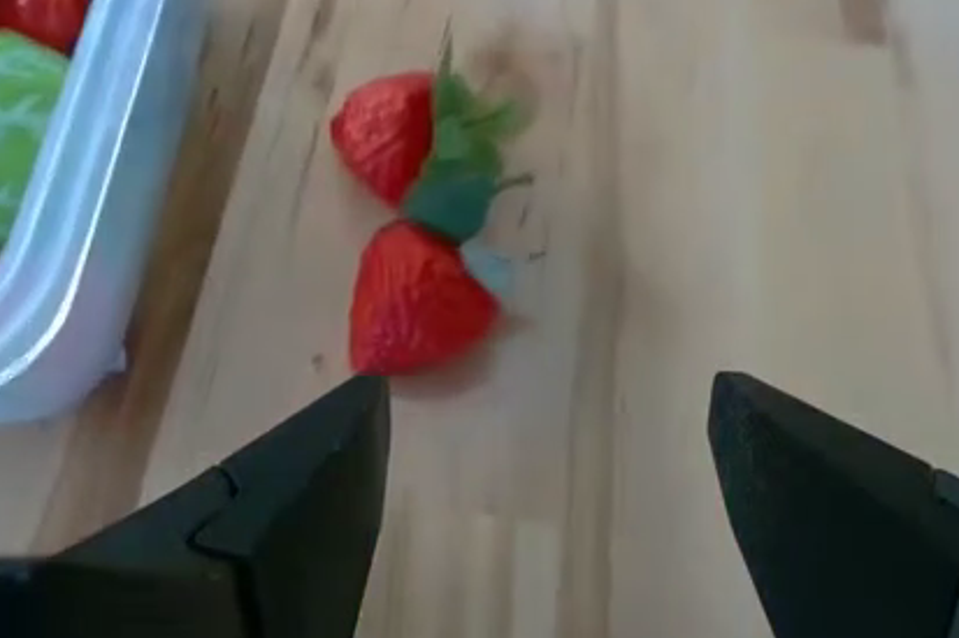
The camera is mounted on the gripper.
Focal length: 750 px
Would you be wrong to say the tupperware is in neither the centre nor the right of the picture? No.
Which side of the red toy strawberry @ (423, 305) is the tupperware on, left or right? Left.
Would the tupperware lead if the red toy strawberry @ (423, 305) and the tupperware got reeled in toward the camera together? Yes.
If the red toy strawberry @ (423, 305) gets picked up only if it is not farther from the camera than the tupperware, does the red toy strawberry @ (423, 305) get picked up? No.
